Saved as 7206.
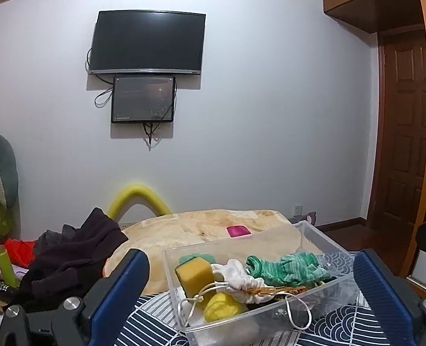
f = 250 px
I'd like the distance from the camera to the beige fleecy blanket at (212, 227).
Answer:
0.9 m
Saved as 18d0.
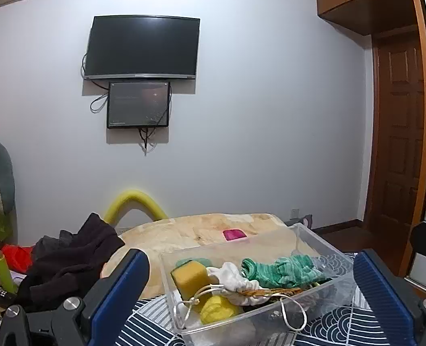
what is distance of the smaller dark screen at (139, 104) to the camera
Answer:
1.4 m
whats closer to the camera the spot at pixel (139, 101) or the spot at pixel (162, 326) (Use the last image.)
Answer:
the spot at pixel (162, 326)
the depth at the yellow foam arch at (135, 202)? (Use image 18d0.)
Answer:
1.6 m
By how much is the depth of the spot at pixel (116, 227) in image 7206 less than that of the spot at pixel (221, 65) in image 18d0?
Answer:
0.7 m
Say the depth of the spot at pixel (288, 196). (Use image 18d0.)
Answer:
1.9 m
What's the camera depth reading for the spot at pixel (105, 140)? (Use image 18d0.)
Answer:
1.5 m
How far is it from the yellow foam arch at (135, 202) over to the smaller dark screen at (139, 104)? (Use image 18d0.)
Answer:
0.6 m
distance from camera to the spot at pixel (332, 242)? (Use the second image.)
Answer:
2.0 m
